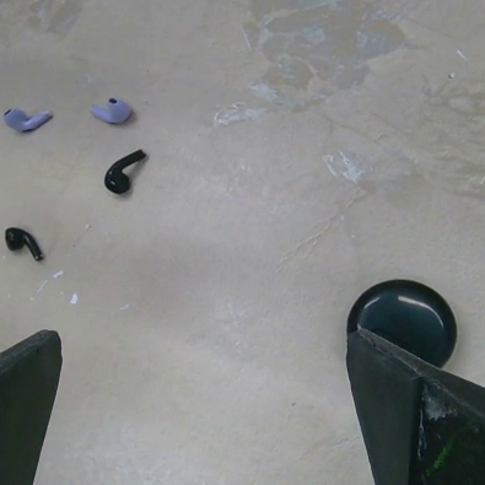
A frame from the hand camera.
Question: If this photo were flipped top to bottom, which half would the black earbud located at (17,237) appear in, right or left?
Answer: Left.

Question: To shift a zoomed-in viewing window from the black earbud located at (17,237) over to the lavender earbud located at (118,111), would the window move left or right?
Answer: Right.

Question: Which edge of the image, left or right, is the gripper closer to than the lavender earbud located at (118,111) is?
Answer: Right.

